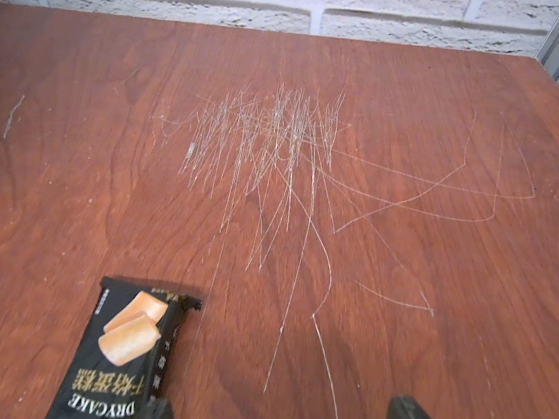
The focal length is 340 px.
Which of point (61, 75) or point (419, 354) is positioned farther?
point (61, 75)

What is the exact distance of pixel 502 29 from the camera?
1.280 feet

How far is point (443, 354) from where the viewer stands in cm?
16.6

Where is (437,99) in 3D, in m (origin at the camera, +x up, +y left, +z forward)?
(0.091, -0.142, 0.309)

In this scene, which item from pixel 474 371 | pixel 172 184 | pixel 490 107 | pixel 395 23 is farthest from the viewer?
pixel 395 23

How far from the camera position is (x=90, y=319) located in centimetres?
15.6

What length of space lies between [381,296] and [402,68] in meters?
0.24

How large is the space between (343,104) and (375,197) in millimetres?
100

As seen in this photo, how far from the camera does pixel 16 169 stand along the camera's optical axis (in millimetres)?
226

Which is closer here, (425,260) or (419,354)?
(419,354)

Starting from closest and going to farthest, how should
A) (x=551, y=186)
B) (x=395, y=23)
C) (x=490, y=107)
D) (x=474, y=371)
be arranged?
(x=474, y=371) < (x=551, y=186) < (x=490, y=107) < (x=395, y=23)

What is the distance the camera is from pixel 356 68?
0.33 metres

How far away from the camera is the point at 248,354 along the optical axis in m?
0.16

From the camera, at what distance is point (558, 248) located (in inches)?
8.46

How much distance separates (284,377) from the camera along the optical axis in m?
0.15

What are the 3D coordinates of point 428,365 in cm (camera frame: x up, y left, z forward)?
(-7.1, -7.2, 16.2)

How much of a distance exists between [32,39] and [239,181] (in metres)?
0.26

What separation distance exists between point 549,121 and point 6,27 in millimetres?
509

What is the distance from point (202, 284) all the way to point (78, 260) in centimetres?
6.9

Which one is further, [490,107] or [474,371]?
[490,107]

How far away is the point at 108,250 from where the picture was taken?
0.630ft

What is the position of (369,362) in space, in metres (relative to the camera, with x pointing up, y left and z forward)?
(-0.068, -0.043, 0.161)

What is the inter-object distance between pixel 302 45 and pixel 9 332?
0.32m
